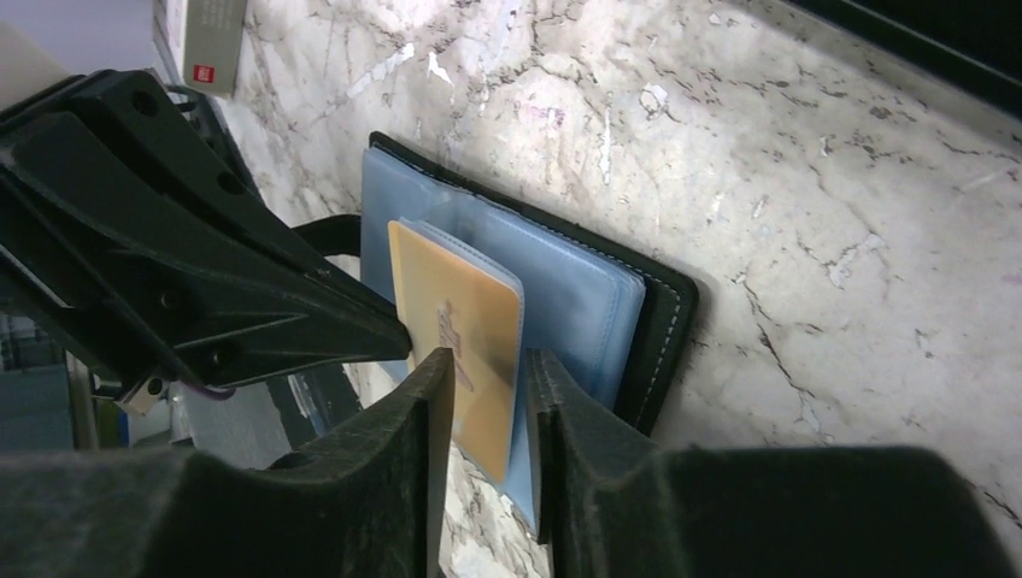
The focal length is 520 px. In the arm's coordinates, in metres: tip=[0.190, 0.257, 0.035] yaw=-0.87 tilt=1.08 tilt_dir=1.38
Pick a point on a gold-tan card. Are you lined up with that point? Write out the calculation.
Gold-tan card: at (459, 306)
Where the gripper would land if lowered vertically: (498, 355)
Error right in the picture ~ -0.012 m
Error up in the picture ~ 0.014 m
Picture right, in the arm's axes = (cos(yaw), sin(yaw)) = (cos(-0.87), sin(-0.87)) = (0.645, -0.764)
Picture up, in the arm's axes = (-sin(yaw), cos(yaw)) = (0.764, 0.645)
Move = error right * picture right + error up * picture up = -0.012 * (0.645, -0.764) + 0.014 * (0.764, 0.645) = (0.003, 0.018) m
Target = tip + move = (0.190, 0.257) + (0.003, 0.018) = (0.193, 0.275) m
Distance to move = sqrt(0.003**2 + 0.018**2) = 0.018 m
Lined up (within 0.02 m)? 0.018 < 0.02, so yes
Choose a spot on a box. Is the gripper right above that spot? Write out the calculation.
Box: at (193, 23)
Where the gripper would land if lowered vertically: (498, 355)
Error right in the picture ~ -0.296 m
Error up in the picture ~ 0.171 m
Picture right, in the arm's axes = (cos(yaw), sin(yaw)) = (cos(-0.87), sin(-0.87)) = (0.645, -0.764)
Picture up, in the arm's axes = (-sin(yaw), cos(yaw)) = (0.764, 0.645)
Move = error right * picture right + error up * picture up = -0.296 * (0.645, -0.764) + 0.171 * (0.764, 0.645) = (-0.060, 0.336) m
Target = tip + move = (0.190, 0.257) + (-0.060, 0.336) = (0.130, 0.593) m
Distance to move = sqrt((-0.060)**2 + 0.336**2) = 0.341 m
Lined up (within 0.02 m)? 0.341 >= 0.02, so no
